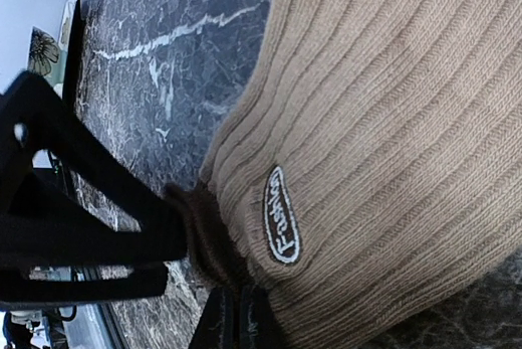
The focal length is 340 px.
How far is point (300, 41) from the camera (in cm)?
8.0
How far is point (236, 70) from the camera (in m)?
0.113
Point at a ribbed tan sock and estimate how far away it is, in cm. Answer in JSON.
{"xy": [386, 157], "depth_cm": 6.0}
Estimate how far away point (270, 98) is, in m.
0.090
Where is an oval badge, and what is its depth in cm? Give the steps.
Position in the image: (281, 227)
Edge pixels: (270, 174), (288, 263)
Size in the image = sqrt((288 - 270)**2 + (263 - 174)**2) = 91 px
True size ~ 2.3 cm
Distance from the camera = focal length * true size / size in the image = 340 * 2.3 / 91 = 8.6 cm
